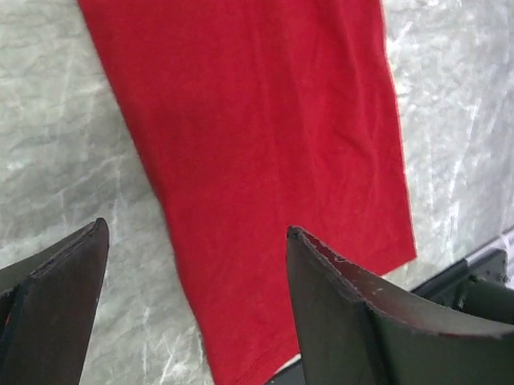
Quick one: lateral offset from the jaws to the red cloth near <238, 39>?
Right: 2 cm
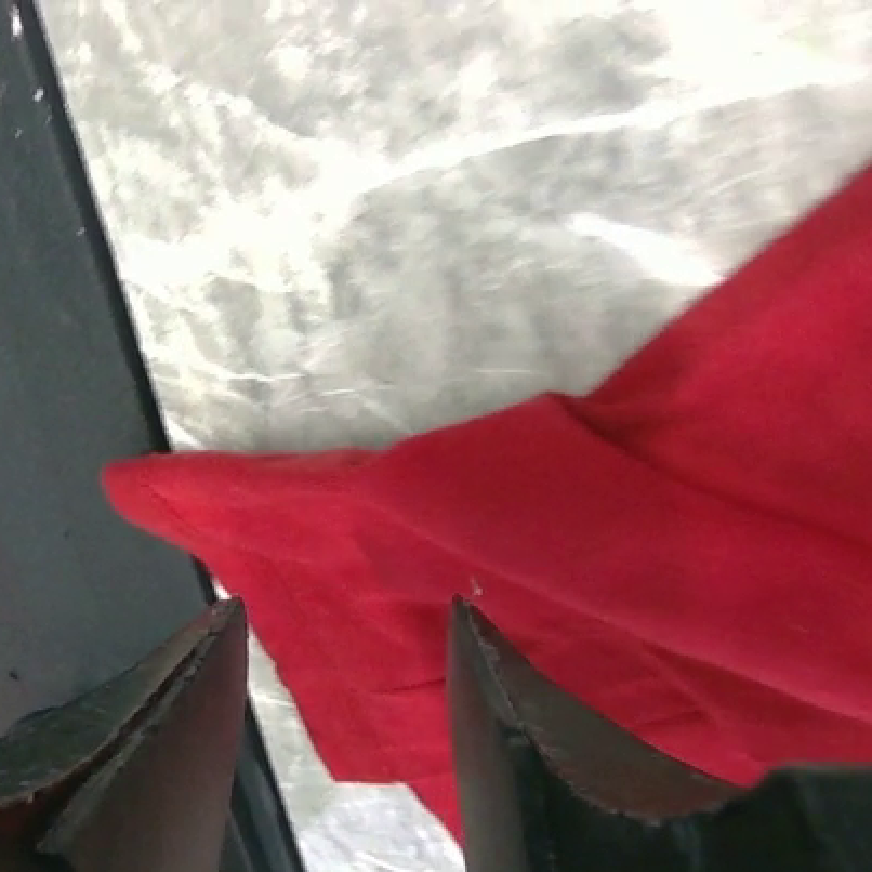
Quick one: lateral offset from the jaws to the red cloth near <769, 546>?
Right: 8 cm
